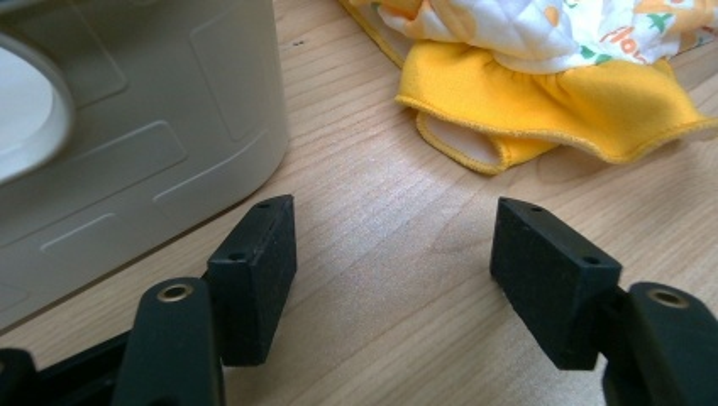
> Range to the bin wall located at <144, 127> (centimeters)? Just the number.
7.5
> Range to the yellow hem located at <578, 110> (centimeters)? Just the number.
11.9
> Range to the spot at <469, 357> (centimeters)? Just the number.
9.5
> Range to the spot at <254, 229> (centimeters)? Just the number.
7.5
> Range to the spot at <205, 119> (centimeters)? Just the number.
8.3
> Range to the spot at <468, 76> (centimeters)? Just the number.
12.1
